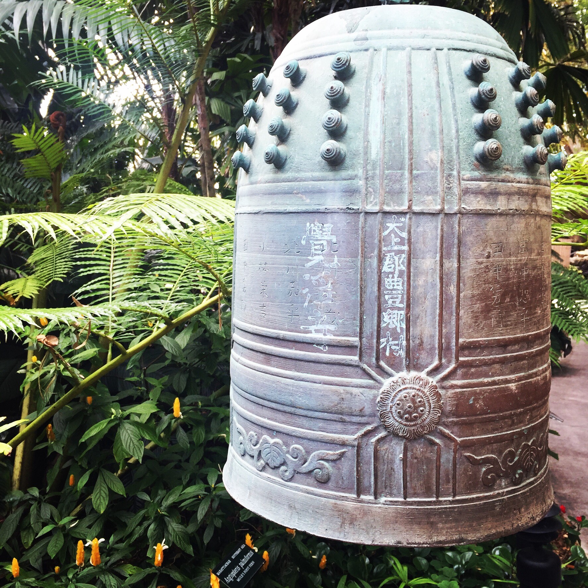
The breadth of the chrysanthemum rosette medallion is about 0.12 meters.
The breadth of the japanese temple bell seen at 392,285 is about 0.59 meters.
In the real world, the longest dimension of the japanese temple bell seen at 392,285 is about 1.02 meters.
